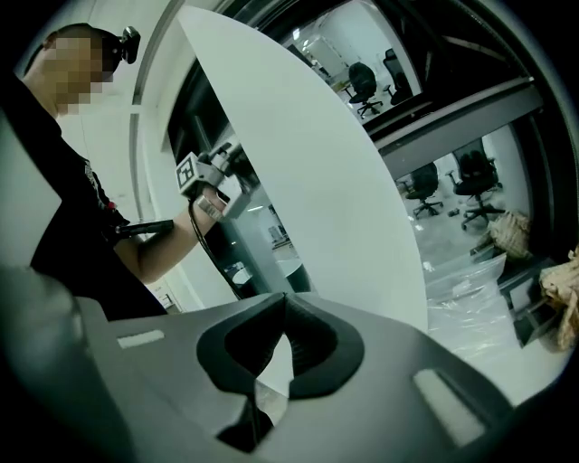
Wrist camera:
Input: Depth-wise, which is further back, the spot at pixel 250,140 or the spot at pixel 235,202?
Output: The spot at pixel 235,202.
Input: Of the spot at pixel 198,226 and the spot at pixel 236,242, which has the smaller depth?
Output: The spot at pixel 198,226.
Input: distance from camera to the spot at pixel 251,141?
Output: 119 millimeters.
